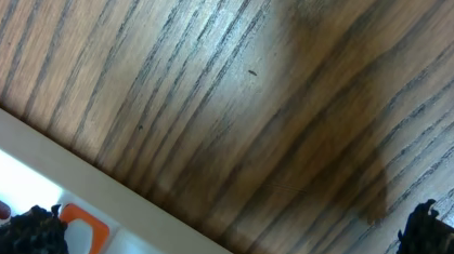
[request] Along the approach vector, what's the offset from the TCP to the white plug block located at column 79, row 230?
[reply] 6 millimetres
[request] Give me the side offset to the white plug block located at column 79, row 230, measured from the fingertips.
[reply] Left: 46 millimetres
